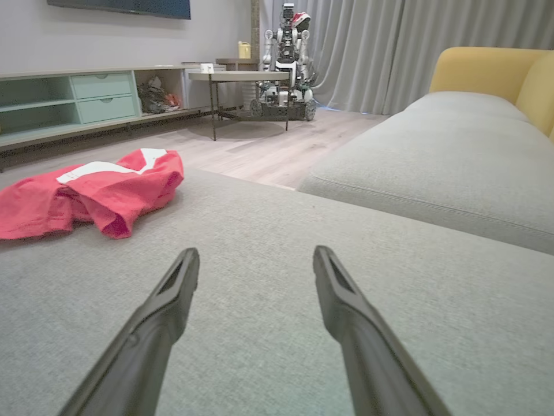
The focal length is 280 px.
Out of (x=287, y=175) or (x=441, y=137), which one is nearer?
(x=441, y=137)

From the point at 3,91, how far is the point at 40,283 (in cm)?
207.6

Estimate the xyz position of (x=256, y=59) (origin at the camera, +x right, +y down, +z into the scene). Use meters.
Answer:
(-0.222, -1.549, 3.114)

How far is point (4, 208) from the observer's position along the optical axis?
0.287 meters

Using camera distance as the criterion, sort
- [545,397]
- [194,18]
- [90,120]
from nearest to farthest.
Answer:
[545,397]
[90,120]
[194,18]

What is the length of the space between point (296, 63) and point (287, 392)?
304.2cm

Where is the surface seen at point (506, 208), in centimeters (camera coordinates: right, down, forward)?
(35.8, 0.1, 47.1)

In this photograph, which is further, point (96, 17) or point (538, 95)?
point (96, 17)

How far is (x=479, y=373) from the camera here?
6.32 inches

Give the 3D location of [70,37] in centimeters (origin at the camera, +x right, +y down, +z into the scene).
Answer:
(-142.2, -118.0, 190.4)

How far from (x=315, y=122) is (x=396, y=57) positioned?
1.211m

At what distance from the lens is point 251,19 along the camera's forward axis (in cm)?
328.5

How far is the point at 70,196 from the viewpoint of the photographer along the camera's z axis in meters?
0.298

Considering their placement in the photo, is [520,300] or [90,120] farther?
[90,120]

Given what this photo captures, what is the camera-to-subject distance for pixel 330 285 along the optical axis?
8.7 cm

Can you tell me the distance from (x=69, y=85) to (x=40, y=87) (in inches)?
8.50

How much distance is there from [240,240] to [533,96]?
2049 millimetres

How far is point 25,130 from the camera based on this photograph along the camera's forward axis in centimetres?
168.3

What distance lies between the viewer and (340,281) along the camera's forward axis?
0.298 feet

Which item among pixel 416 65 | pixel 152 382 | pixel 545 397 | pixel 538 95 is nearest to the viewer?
pixel 152 382

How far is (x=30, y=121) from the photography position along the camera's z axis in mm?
1740

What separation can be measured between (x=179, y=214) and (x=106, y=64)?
244.8cm

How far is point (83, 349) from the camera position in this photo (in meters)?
0.166
